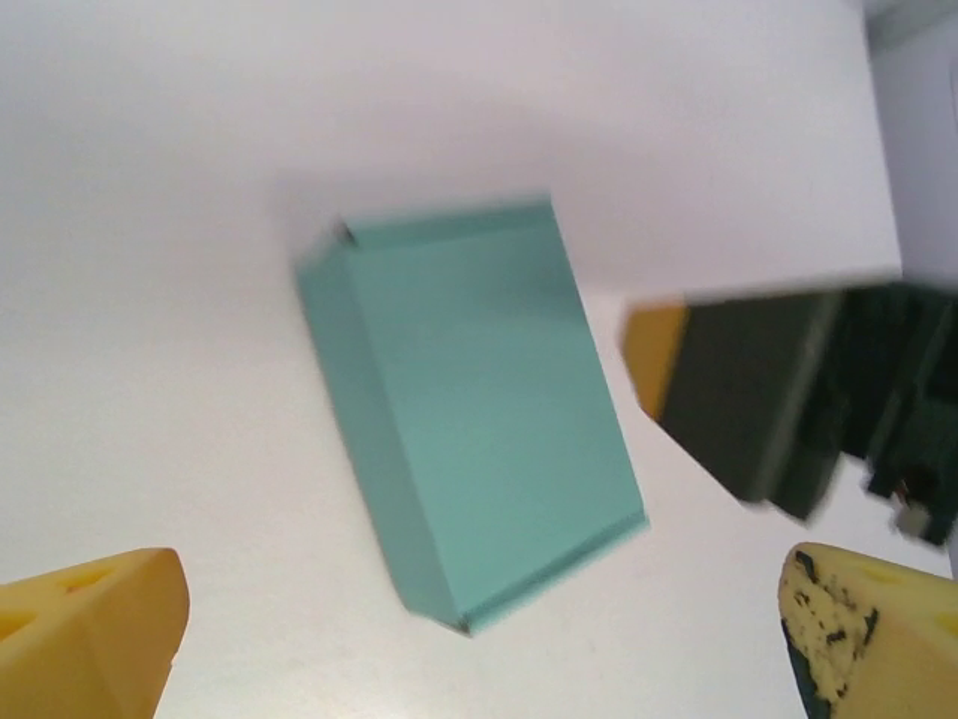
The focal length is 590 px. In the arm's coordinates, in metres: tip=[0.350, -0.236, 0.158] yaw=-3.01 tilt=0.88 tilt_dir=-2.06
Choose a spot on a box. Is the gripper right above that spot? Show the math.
Box: at (472, 412)
Going straight down, the gripper lands at: (252, 529)
Offset right in the picture ≈ 0.062 m
Offset up in the picture ≈ 0.041 m
Picture right, in the arm's axes = (cos(yaw), sin(yaw)) = (cos(-3.01), sin(-3.01)) = (-0.991, -0.131)
Picture up, in the arm's axes = (-sin(yaw), cos(yaw)) = (0.131, -0.991)
Move = offset right × picture right + offset up × picture up = 0.062 × (-0.991, -0.131) + 0.041 × (0.131, -0.991) = (-0.056, -0.049) m
New position = tip + move = (0.350, -0.236) + (-0.056, -0.049) = (0.294, -0.285) m
Distance to move = √((-0.056)² + (-0.049)²) = 0.074 m
Lined up (within 0.02 m)? 0.074 ≥ 0.02, so no
